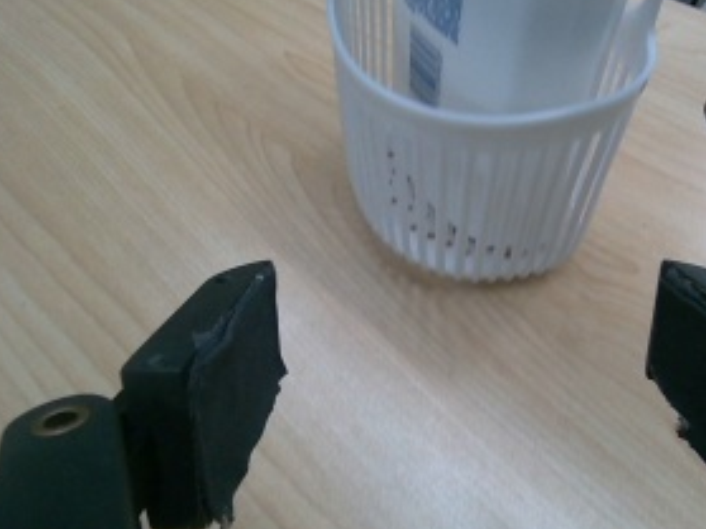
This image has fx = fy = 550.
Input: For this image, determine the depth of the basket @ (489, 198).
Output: 16.7 centimeters or so.
